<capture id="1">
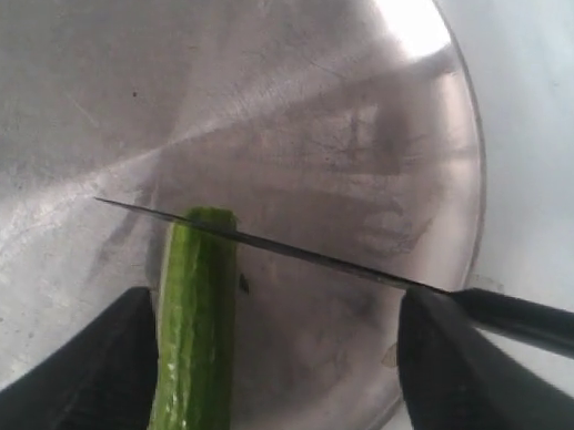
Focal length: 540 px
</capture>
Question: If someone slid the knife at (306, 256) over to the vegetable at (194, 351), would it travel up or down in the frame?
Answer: Down

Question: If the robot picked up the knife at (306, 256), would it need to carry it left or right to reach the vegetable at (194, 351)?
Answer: Left

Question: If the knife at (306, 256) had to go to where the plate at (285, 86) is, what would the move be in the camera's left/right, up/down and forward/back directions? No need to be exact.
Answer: 8 millimetres left, 67 millimetres up, 11 millimetres forward

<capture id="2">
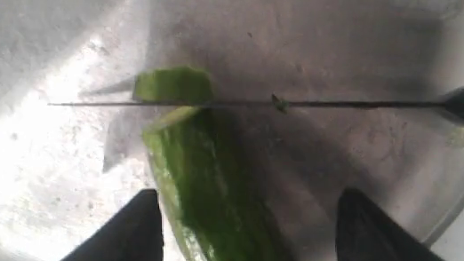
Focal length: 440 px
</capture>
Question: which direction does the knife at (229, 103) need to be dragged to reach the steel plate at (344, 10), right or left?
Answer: Right

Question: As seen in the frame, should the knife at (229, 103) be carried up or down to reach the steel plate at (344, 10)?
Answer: Up

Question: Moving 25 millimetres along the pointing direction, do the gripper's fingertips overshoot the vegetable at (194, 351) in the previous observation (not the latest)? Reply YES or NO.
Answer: NO

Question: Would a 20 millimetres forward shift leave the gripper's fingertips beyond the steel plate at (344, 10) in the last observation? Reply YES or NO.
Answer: NO

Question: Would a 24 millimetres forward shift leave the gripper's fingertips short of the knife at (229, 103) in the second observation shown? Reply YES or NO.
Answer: YES

